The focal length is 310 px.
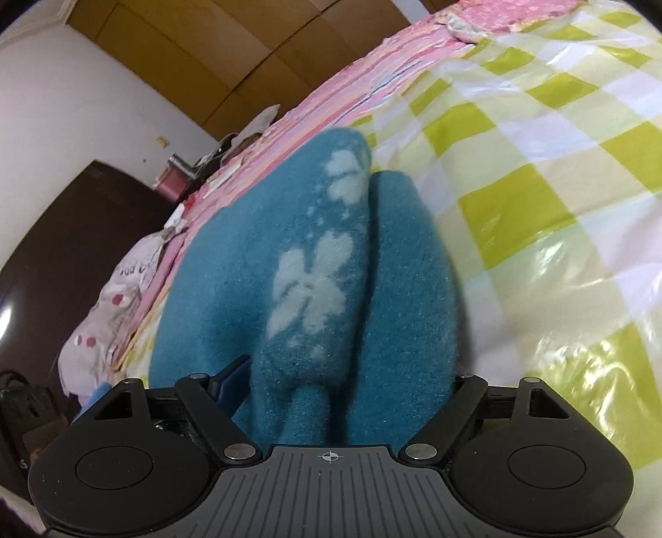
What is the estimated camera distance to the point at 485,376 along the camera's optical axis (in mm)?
117

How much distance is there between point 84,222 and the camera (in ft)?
3.455

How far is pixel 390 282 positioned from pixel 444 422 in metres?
0.067

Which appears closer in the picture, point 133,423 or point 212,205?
point 133,423

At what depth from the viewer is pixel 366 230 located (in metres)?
0.134

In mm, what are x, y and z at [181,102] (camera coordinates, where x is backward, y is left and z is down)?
(-1868, 1149, -1421)

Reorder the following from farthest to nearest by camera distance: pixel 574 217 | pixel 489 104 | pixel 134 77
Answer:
1. pixel 134 77
2. pixel 489 104
3. pixel 574 217

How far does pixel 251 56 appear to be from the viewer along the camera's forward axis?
1.620 meters

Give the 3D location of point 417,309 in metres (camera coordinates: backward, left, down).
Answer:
(-0.100, -0.029, 0.008)

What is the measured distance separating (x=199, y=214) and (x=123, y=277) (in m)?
0.347

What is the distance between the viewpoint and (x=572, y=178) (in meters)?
0.125

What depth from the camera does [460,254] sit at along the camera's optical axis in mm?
155

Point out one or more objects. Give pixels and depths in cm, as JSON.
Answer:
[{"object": "dark cabinet", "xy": [74, 231], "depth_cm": 100.1}]

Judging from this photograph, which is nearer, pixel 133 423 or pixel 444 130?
pixel 133 423

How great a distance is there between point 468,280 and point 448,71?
320 millimetres

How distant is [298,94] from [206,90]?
2.296ft

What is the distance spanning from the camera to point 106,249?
3.587 ft

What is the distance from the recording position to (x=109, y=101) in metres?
1.399
